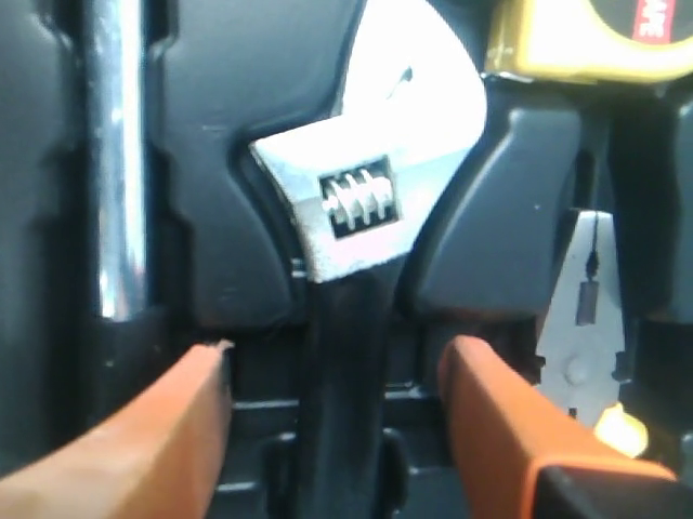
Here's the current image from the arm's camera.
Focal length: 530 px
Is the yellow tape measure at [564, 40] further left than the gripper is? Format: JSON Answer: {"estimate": false}
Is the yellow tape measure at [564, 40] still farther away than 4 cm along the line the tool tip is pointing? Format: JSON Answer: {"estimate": false}
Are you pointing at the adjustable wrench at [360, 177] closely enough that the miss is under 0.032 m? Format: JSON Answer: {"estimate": false}
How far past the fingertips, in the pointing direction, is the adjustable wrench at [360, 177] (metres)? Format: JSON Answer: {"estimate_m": 0.008}
